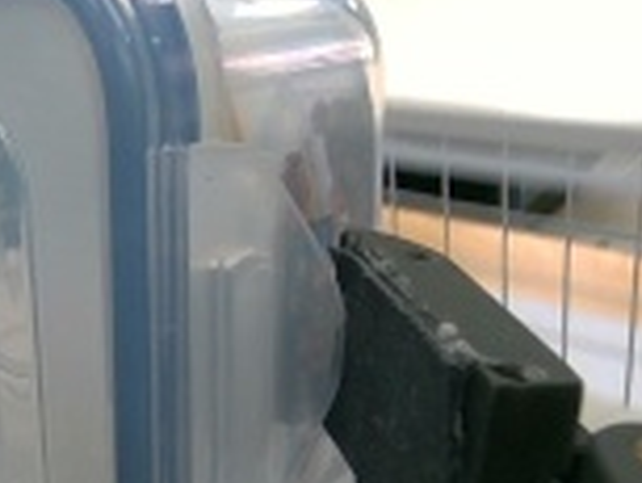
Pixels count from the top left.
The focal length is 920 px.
**Question:** Work out whether the point at x=337, y=422 or the point at x=178, y=254 is the more distant one.
**Answer:** The point at x=337, y=422

**Question:** Depth reading at the point at x=35, y=422?
**Answer:** Roughly 0.095 m

**Question:** Looking at this photo, what's the depth of the container located at x=10, y=233?
**Answer:** Roughly 0.091 m

**Question:** What's the distance to the point at x=182, y=375 from the camera position?
**Answer:** Roughly 0.086 m

**Question:** Say the depth of the point at x=346, y=392.
**Answer:** Roughly 0.101 m

**Question:** How far off is the point at x=425, y=317 from whoever took this picture?
**Answer:** Roughly 0.088 m

